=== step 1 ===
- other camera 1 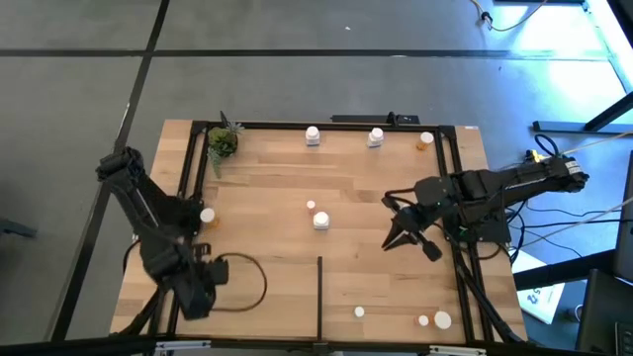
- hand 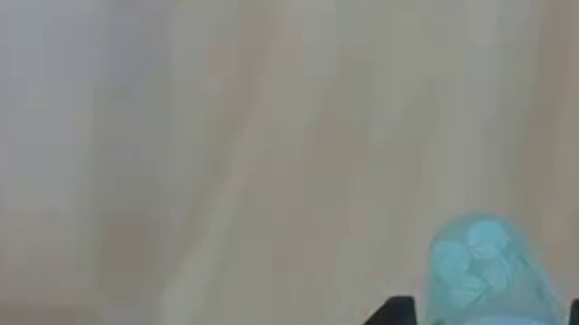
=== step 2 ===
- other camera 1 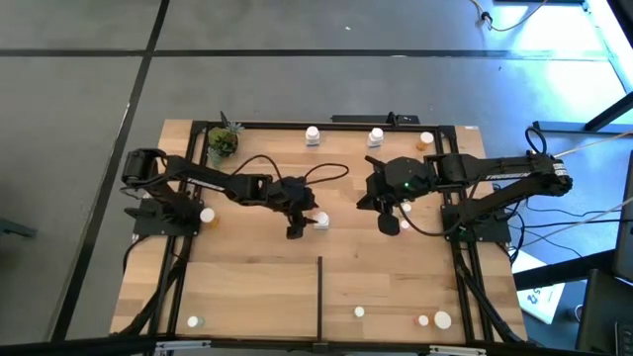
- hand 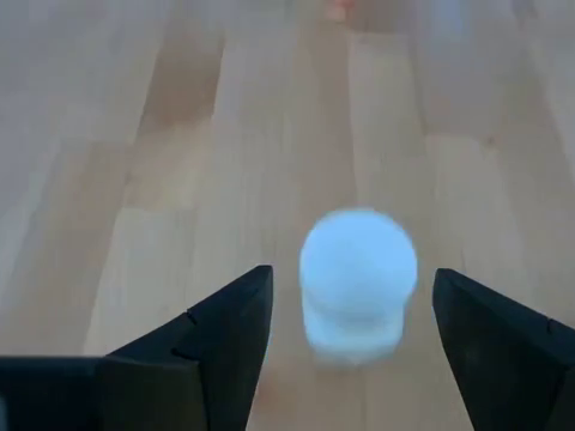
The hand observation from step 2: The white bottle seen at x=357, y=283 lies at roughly 0.119 metres from the camera.
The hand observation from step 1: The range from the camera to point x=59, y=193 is 0.249 metres.
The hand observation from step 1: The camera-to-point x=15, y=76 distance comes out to 0.242 metres.
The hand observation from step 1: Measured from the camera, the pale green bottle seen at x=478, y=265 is 0.131 metres away.
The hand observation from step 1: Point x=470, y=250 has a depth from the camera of 0.135 metres.
